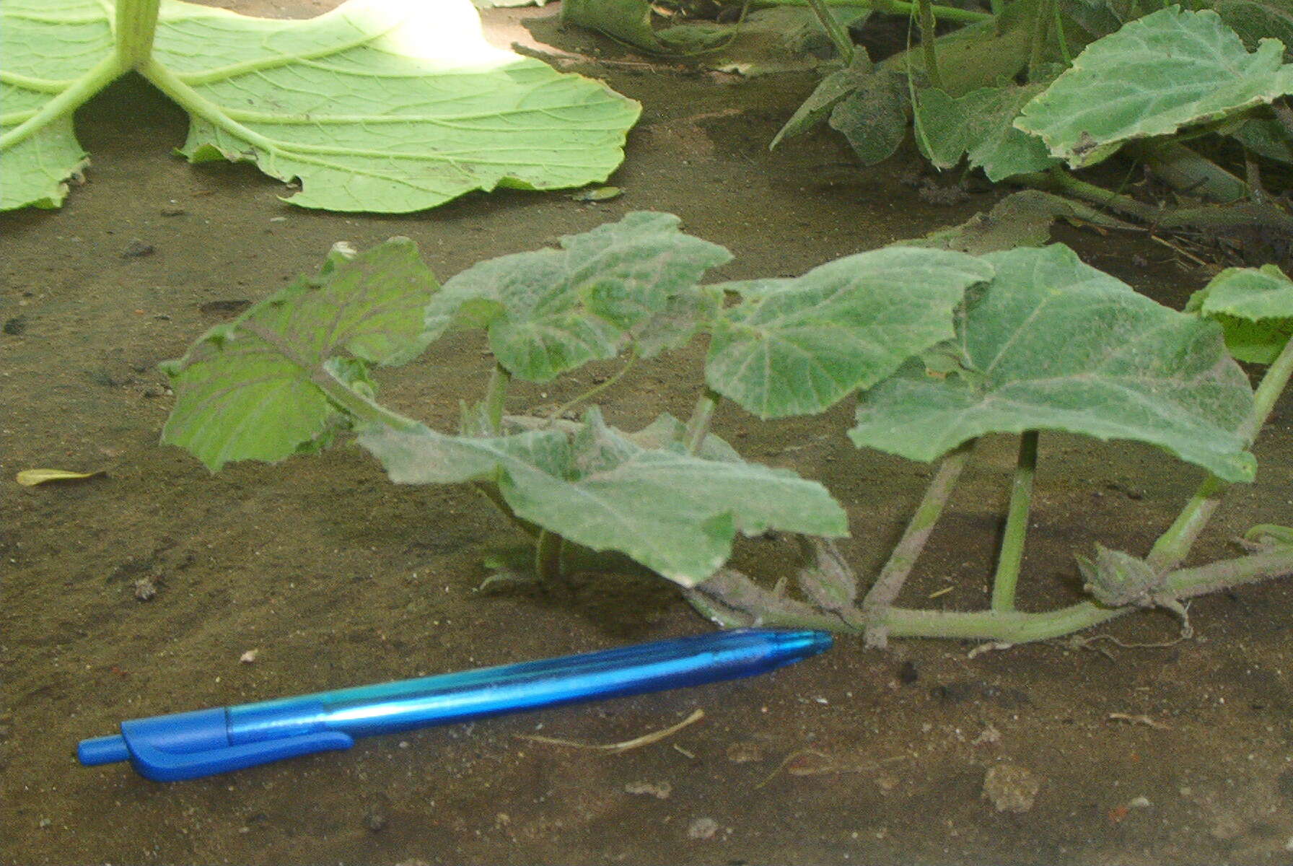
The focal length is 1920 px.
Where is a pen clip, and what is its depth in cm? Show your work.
Location: (211, 745)
Opposite edges: (125, 748), (353, 742)
Apparent size = √((353 - 125)² + (748 - 742)²) = 228 px
True size ≈ 4.3 cm
Distance from the camera = focal length · true size / apparent size = 1920 · 4.3 / 228 = 36.2 cm
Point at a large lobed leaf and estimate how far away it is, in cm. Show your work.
Location: (620, 490)
Opposite edges: (360, 439), (845, 529)
Apparent size = √((845 - 360)² + (529 - 439)²) = 493 px
True size ≈ 8.5 cm
Distance from the camera = focal length · true size / apparent size = 1920 · 8.5 / 493 = 33.1 cm
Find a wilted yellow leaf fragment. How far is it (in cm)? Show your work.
Location: (52, 476)
Opposite edges: (16, 478), (102, 473)
Apparent size = √((102 - 16)² + (478 - 473)²) = 86 px
True size ≈ 2.1 cm
Distance from the camera = focal length · true size / apparent size = 1920 · 2.1 / 86 = 46.9 cm
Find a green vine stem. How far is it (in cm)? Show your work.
Location: (912, 543)
Opposite edges: (868, 644), (971, 439)
Apparent size = √((971 - 868)² + (644 - 439)²) = 229 px
True size ≈ 4.7 cm
Distance from the camera = focal length · true size / apparent size = 1920 · 4.7 / 229 = 39.4 cm
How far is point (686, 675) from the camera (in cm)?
38.2
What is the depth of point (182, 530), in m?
0.444
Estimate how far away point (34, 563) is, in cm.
43.3
